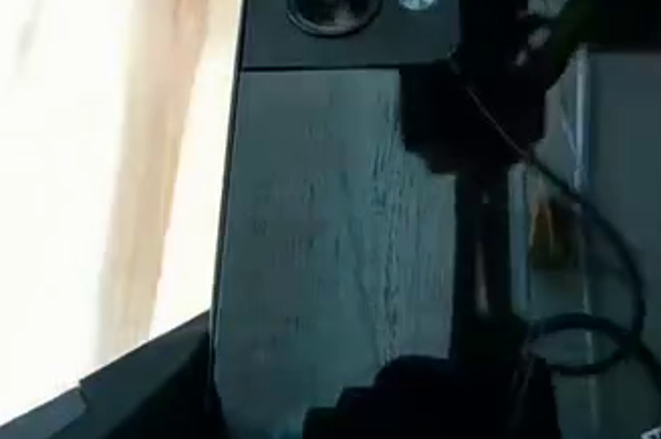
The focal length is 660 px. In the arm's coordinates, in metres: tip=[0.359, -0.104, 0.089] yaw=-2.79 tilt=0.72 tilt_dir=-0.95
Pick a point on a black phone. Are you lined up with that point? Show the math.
Black phone: pixel (450, 192)
Where the gripper would land if it went straight down: (465, 332)
Error right in the image ≈ 0.003 m
Error up in the image ≈ 0.014 m
Image right, in the arm's axes = (cos(yaw), sin(yaw)) = (cos(-2.79), sin(-2.79)) = (-0.939, -0.344)
Image up, in the arm's axes = (-sin(yaw), cos(yaw)) = (0.344, -0.939)
Move = error right × image right + error up × image up = 0.003 × (-0.939, -0.344) + 0.014 × (0.344, -0.939) = (0.002, -0.014) m
Goal = tip + move = (0.359, -0.104) + (0.002, -0.014) = (0.361, -0.118) m
Distance to move = √(0.002² + (-0.014)²) = 0.014 m
Lined up (within 0.02 m)? 0.014 < 0.02, so yes
